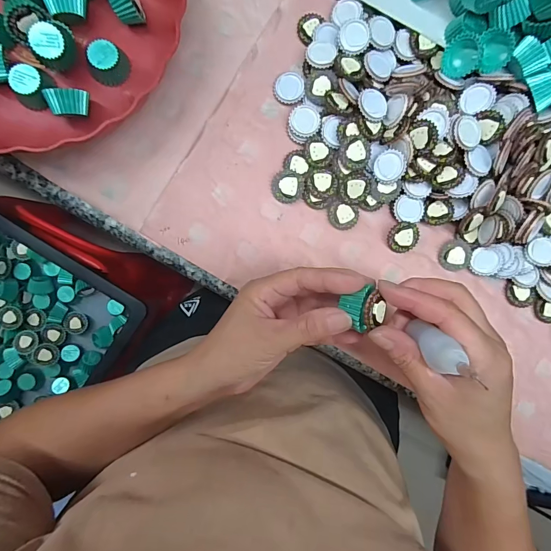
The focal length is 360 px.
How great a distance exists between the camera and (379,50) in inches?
12.81

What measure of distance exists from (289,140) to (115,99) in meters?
0.158

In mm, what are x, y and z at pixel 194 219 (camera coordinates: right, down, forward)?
(-72, -49, 320)

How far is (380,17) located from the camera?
1.066 feet

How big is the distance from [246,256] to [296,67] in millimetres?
180

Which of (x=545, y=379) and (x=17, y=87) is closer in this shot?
(x=17, y=87)

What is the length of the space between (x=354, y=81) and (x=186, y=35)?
156 millimetres

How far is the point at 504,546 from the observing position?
257 mm

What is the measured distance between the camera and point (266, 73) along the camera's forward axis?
0.332 m

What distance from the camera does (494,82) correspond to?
308mm

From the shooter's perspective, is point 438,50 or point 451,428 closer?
point 451,428

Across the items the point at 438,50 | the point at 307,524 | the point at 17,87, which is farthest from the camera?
the point at 438,50

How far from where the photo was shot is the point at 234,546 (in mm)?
190

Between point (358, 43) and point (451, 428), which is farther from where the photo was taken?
point (358, 43)

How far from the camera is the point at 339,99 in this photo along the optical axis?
314 millimetres

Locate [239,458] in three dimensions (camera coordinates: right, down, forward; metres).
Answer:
(-0.024, 0.123, 0.240)

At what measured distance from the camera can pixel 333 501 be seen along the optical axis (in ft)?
0.807

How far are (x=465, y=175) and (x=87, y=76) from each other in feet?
1.115

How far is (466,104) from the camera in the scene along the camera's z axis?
12.46 inches

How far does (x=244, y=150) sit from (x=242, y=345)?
0.592 ft

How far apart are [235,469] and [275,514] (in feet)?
0.115

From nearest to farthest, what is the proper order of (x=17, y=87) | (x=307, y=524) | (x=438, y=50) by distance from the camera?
(x=307, y=524)
(x=17, y=87)
(x=438, y=50)

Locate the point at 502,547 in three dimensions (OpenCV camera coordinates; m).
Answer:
(0.164, 0.196, 0.257)
